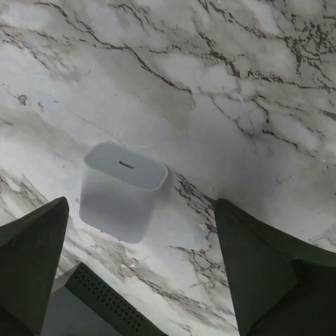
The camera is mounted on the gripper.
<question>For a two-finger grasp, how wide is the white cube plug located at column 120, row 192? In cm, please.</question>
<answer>4.0 cm</answer>
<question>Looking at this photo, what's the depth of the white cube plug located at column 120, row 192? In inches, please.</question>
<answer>5.5 in</answer>
